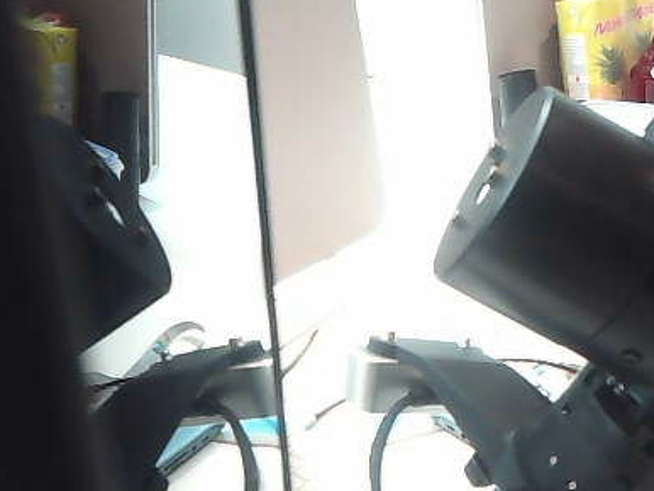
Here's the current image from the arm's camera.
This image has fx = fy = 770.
The spot at pixel [454, 442] and the spot at pixel [529, 38] differ in depth, and the closer of them is the spot at pixel [454, 442].
The photo places the spot at pixel [641, 102] at a depth of 107.3 centimeters.
The depth of the spot at pixel [595, 354] is 20.5 centimeters.
From the lens, the spot at pixel [221, 320] is about 83.1 centimeters away.
The real-world distance between the spot at pixel [529, 38] and the spot at pixel [619, 490] is approximately 92.4 centimeters.
As far as I can tell, the spot at pixel [590, 77] is 104.8 centimeters from the camera.
Measured from the camera, the spot at pixel [619, 490] is 22.3 centimeters away.
The direct distance between the spot at pixel [641, 102] and the spot at pixel [221, 320] works out to 66.0 centimeters.
